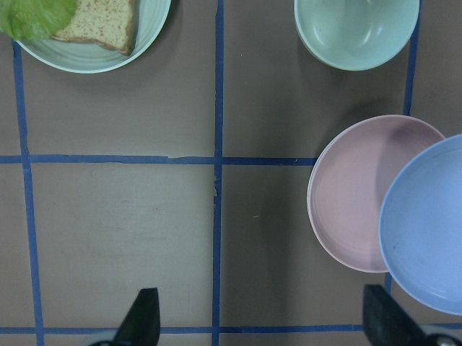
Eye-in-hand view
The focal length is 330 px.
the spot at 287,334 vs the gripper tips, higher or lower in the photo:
Lower
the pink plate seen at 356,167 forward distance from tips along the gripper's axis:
27.8 cm
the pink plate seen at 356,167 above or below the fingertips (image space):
Above
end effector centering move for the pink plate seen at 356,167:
Right: 14.8 cm; up: 3.7 cm
